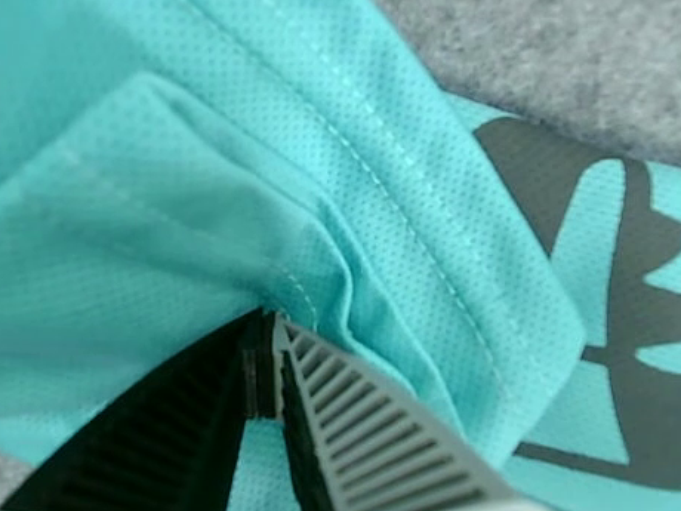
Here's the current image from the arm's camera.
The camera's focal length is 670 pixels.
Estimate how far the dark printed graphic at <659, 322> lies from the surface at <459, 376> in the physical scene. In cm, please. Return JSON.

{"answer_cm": 3.9}

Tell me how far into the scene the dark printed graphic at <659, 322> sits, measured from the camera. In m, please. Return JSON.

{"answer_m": 0.132}

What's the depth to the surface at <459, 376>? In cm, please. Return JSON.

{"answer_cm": 12.9}

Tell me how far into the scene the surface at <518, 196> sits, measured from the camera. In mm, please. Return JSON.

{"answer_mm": 123}

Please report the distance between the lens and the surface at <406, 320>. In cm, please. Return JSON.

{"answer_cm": 12.5}

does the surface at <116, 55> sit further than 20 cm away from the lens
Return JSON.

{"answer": false}

